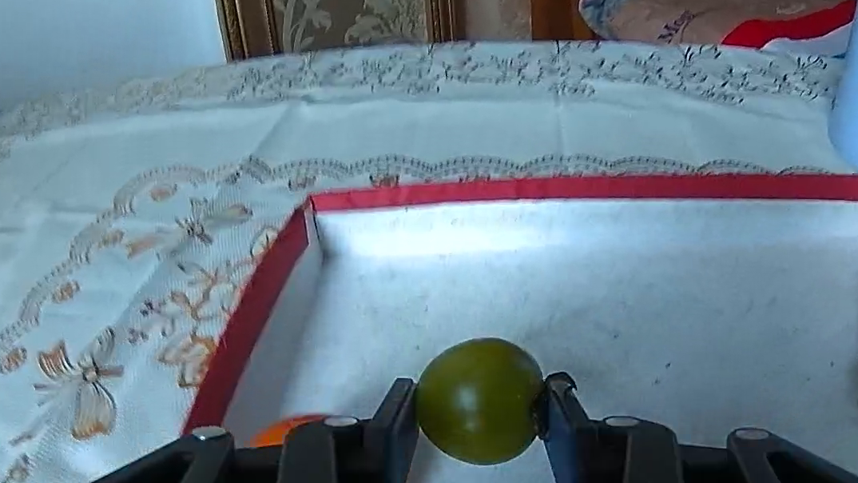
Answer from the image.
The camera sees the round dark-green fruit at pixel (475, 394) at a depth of 14 cm.
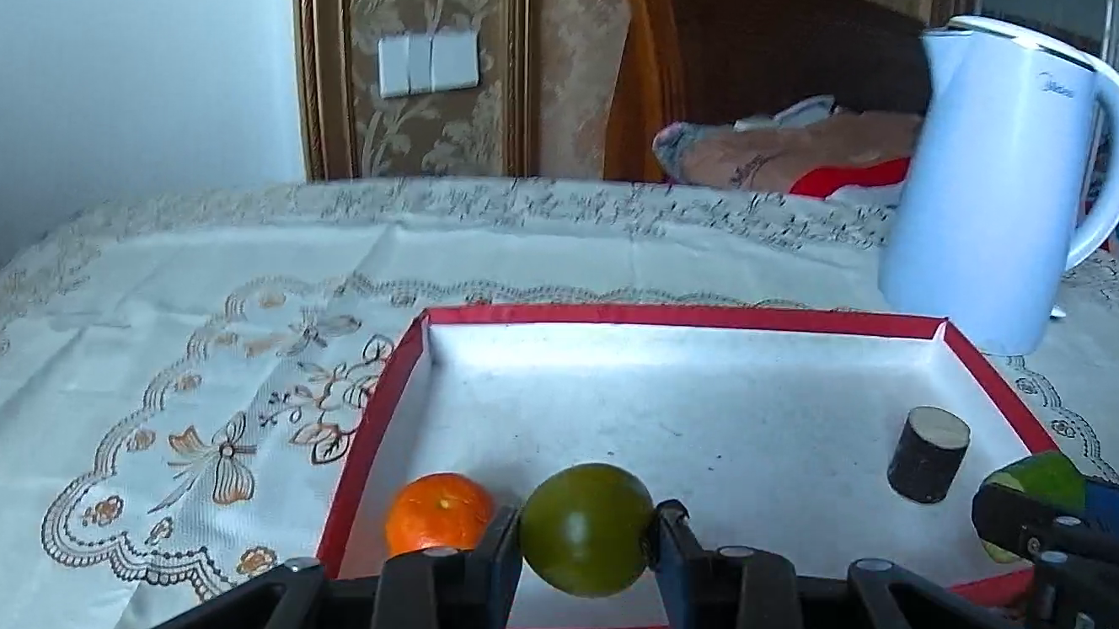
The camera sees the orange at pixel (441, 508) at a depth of 22 cm.
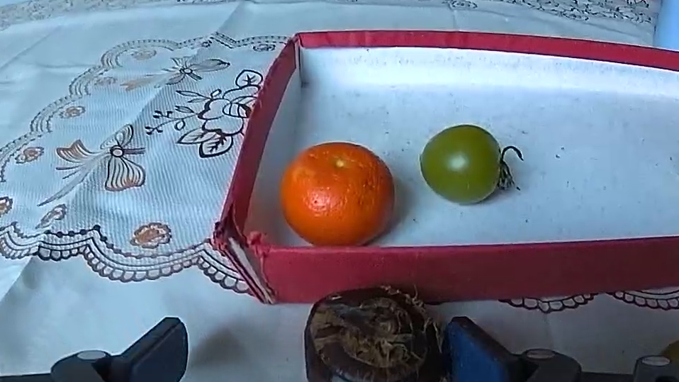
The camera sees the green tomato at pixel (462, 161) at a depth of 22 cm.
